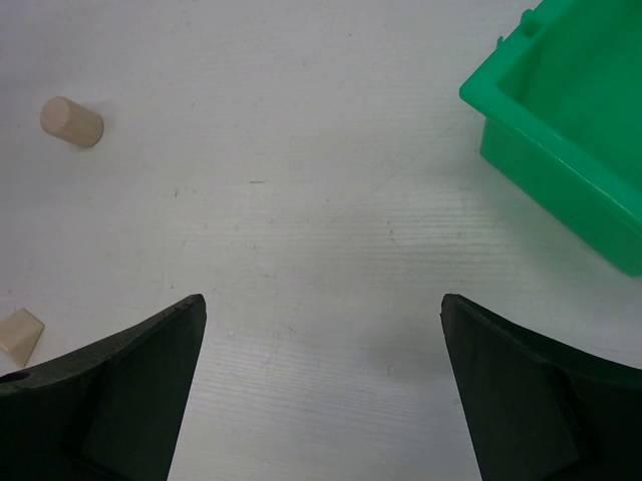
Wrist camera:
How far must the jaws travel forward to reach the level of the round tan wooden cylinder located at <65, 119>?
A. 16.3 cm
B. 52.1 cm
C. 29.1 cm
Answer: A
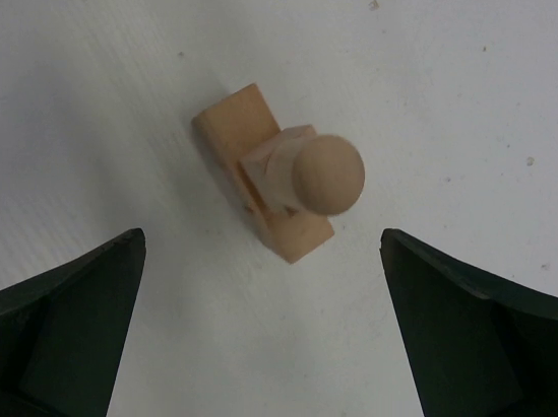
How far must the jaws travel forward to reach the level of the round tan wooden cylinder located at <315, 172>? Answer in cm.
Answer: 0.5 cm
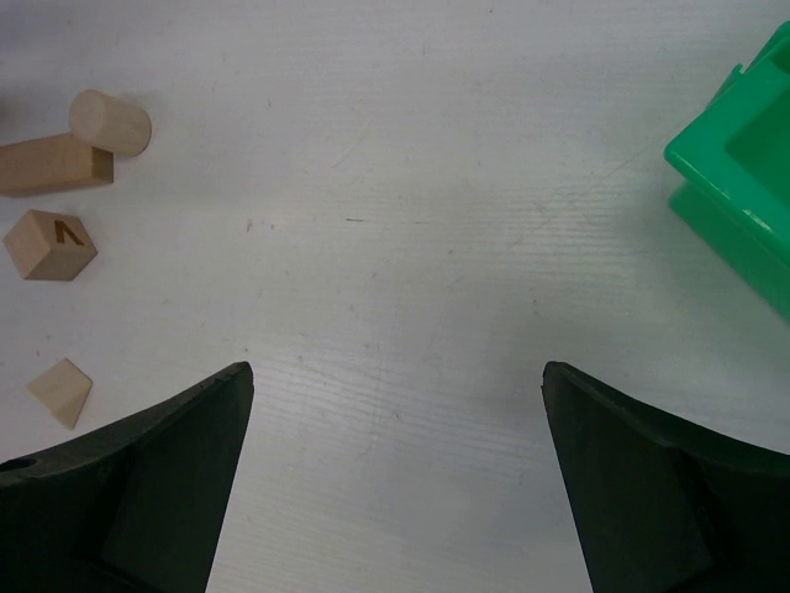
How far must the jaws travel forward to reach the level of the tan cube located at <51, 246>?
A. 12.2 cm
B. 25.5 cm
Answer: A
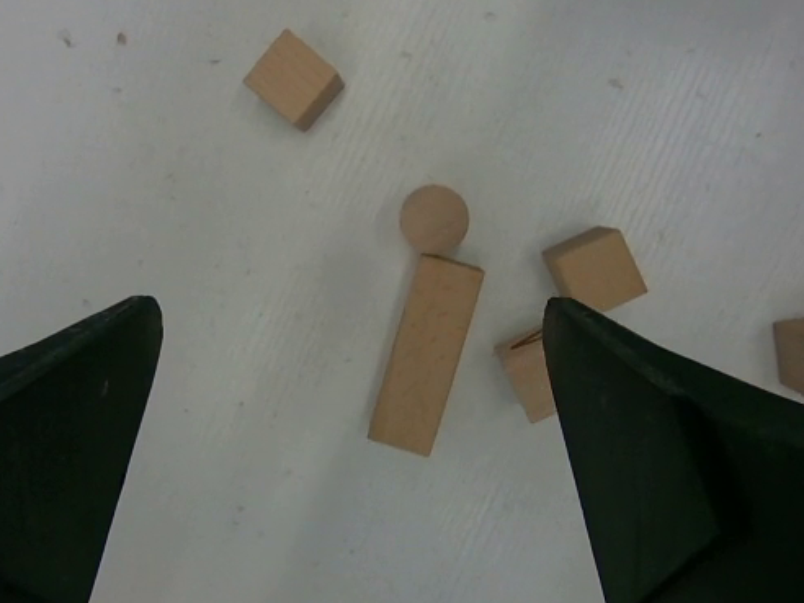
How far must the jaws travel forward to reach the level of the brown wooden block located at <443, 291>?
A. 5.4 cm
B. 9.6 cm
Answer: B
